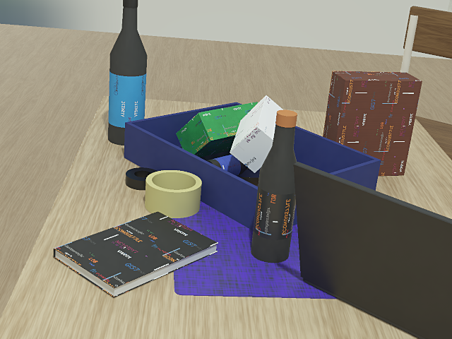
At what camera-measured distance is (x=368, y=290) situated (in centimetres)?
96.0

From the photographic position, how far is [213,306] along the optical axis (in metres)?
0.972

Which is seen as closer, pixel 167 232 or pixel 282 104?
pixel 167 232

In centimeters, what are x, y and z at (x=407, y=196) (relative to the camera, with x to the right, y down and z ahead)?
(35.1, 5.2, 138.1)

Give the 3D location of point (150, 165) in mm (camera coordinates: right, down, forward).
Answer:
(-146, -7, 1375)

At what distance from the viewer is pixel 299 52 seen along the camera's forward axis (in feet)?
18.323

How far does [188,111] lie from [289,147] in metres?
0.505

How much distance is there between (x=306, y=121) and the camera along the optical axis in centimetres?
176.2

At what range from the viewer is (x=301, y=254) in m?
1.018

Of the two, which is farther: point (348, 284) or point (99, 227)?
point (99, 227)

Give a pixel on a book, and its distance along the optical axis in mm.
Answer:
(135, 253), 1053 mm

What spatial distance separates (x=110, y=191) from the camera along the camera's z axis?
1.286 metres

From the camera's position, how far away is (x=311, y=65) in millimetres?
5225

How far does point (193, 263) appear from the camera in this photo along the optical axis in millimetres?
1070

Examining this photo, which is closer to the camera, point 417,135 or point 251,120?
point 251,120

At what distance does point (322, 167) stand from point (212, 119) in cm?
24.1

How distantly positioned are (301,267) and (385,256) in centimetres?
16.2

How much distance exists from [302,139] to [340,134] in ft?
0.295
